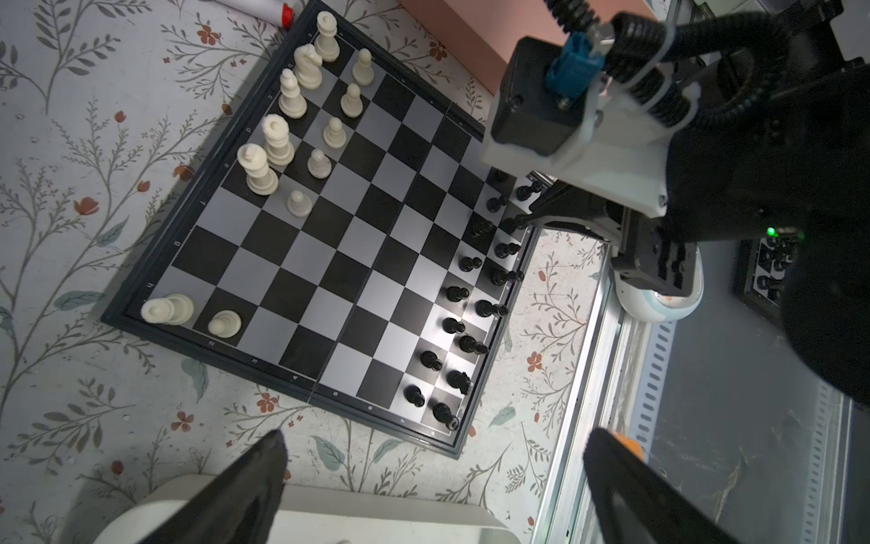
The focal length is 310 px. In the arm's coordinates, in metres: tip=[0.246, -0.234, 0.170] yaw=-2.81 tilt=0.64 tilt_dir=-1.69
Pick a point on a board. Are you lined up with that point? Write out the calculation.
Board: pixel (333, 282)
Going straight down, the gripper lands at: (373, 365)
Offset right in the image ≈ -0.029 m
Offset up in the image ≈ 0.057 m
Image right, in the arm's axes = (cos(yaw), sin(yaw)) = (cos(-2.81), sin(-2.81)) = (-0.946, -0.326)
Image up, in the arm's axes = (-sin(yaw), cos(yaw)) = (0.326, -0.946)
Move = offset right × image right + offset up × image up = -0.029 × (-0.946, -0.326) + 0.057 × (0.326, -0.946) = (0.046, -0.044) m
New position = tip + move = (0.246, -0.234) + (0.046, -0.044) = (0.292, -0.278) m
Length of the move = √(0.046² + (-0.044)²) = 0.064 m
Lined up (within 0.02 m)? 0.064 ≥ 0.02, so no
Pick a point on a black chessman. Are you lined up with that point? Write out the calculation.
Black chessman: pixel (457, 378)
Going straight down, the gripper lands at: (373, 365)
Offset right in the image ≈ 0.064 m
Offset up in the image ≈ -0.013 m
Image right, in the arm's axes = (cos(yaw), sin(yaw)) = (cos(-2.81), sin(-2.81)) = (-0.946, -0.326)
Image up, in the arm's axes = (-sin(yaw), cos(yaw)) = (0.326, -0.946)
Move = offset right × image right + offset up × image up = 0.064 × (-0.946, -0.326) + (-0.013) × (0.326, -0.946) = (-0.065, -0.009) m
New position = tip + move = (0.246, -0.234) + (-0.065, -0.009) = (0.181, -0.243) m
Length of the move = √((-0.065)² + (-0.009)²) = 0.066 m
Lined up (within 0.02 m)? 0.066 ≥ 0.02, so no
